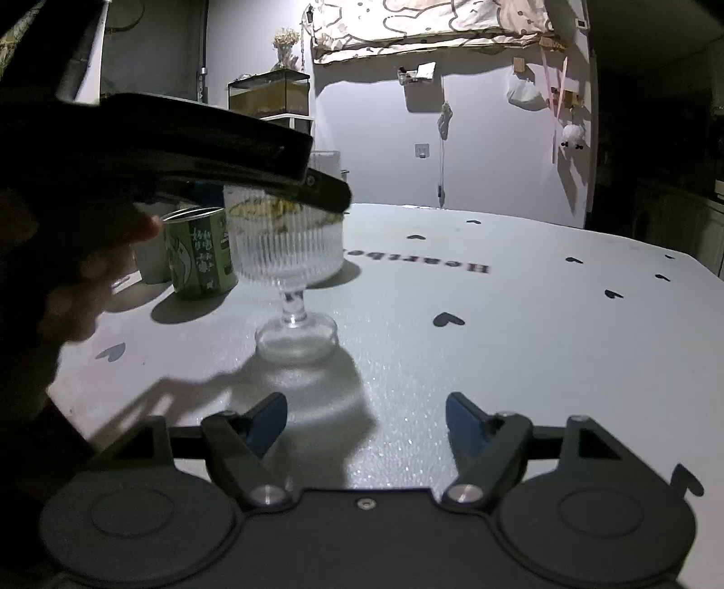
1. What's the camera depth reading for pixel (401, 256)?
39cm from the camera.
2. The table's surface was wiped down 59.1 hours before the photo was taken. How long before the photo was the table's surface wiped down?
59.1 hours
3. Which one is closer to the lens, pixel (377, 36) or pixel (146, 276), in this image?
pixel (146, 276)
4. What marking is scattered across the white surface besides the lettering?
Small dark heart shapes are scattered across it.
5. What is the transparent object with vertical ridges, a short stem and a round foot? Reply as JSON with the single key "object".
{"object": "glass goblet"}
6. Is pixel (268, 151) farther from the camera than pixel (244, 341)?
No.
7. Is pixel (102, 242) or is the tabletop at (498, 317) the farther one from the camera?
My answer is the tabletop at (498, 317).
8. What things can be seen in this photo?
A white table holds a stemmed glass and a green can, with a hand holding a black tool on the left, black gripper jaws in front, and a glass tank and a hanging cloth in the background.
